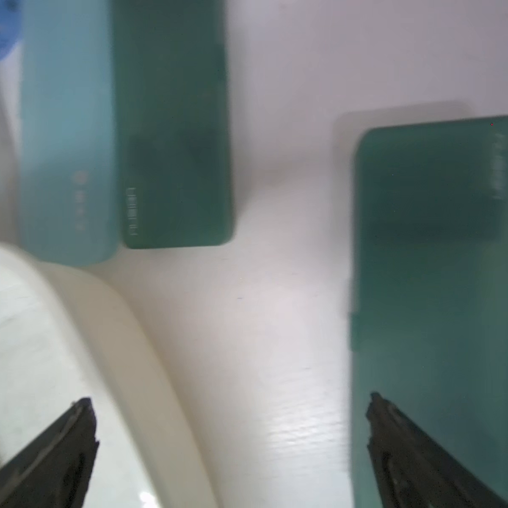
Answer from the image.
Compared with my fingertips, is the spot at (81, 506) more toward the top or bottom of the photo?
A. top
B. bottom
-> B
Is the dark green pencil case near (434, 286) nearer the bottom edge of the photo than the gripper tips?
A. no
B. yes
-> A
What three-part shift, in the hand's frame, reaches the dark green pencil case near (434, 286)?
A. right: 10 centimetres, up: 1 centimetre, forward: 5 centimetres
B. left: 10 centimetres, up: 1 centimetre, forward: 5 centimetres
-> A
